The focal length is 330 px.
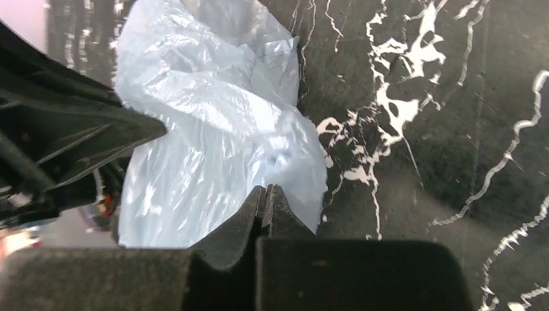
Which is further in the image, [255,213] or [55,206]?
[55,206]

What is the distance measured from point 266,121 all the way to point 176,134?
0.225ft

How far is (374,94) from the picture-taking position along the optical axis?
207mm

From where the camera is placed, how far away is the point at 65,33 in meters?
0.520

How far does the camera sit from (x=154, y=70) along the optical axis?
214 mm

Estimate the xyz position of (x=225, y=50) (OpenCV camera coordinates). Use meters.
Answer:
(-0.030, -0.065, 0.205)

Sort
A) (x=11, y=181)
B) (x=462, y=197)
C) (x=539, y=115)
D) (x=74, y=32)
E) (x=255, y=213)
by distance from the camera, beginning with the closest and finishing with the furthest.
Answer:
(x=255, y=213)
(x=539, y=115)
(x=462, y=197)
(x=11, y=181)
(x=74, y=32)

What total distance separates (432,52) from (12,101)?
0.232 meters

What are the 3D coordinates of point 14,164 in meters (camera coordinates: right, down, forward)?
(-0.156, 0.005, 0.201)

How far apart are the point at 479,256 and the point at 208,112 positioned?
177mm

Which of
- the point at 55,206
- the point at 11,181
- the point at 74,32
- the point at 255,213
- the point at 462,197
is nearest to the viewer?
the point at 255,213

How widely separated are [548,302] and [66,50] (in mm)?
641

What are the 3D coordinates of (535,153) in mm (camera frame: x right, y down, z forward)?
(128, -1, 157)

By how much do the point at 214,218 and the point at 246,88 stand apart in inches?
3.23

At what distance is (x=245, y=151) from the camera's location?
194 millimetres

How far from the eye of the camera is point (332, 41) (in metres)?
0.220

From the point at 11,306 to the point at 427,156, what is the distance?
7.76 inches

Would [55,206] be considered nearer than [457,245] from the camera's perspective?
No

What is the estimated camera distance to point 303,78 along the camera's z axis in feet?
0.786

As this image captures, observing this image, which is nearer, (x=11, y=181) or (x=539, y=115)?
(x=539, y=115)

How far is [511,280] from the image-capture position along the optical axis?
17.2cm

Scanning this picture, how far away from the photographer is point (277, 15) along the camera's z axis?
24.7 centimetres

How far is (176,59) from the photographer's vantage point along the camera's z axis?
209 millimetres
